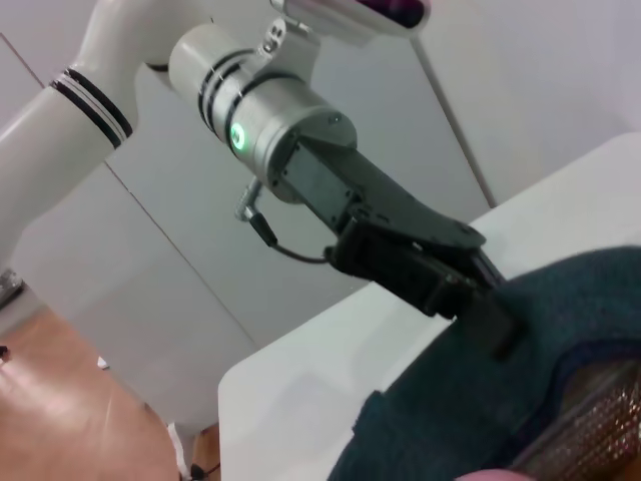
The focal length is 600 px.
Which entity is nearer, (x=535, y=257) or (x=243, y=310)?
(x=535, y=257)

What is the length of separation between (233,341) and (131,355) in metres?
0.256

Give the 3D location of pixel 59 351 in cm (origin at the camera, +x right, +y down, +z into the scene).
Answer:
(-118.3, 48.3, 270.6)

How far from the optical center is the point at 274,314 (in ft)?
4.922

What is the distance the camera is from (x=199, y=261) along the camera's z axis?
4.552ft

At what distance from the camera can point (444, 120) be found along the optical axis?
1178 mm

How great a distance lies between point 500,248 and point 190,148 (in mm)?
762

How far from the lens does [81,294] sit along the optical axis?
1416 mm

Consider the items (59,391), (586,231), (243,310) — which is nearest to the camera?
(586,231)

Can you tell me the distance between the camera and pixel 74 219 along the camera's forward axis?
130.8 centimetres

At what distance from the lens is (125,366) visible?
155.4cm

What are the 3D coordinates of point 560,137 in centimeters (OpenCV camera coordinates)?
(31.7, -14.2, 83.2)

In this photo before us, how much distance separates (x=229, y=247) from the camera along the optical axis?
4.502 feet

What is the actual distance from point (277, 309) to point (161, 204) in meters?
0.391

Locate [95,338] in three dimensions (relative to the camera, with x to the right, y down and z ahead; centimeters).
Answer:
(-56.5, 23.5, 149.2)

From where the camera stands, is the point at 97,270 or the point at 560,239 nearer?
the point at 560,239

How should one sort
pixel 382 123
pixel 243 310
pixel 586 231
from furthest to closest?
pixel 243 310
pixel 382 123
pixel 586 231

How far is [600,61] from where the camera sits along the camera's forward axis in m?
0.654

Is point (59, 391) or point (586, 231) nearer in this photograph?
point (586, 231)

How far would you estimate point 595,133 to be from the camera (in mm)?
752

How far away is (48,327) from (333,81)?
8.003 feet

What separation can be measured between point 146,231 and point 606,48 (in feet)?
3.300

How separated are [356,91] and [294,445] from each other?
70.7 centimetres
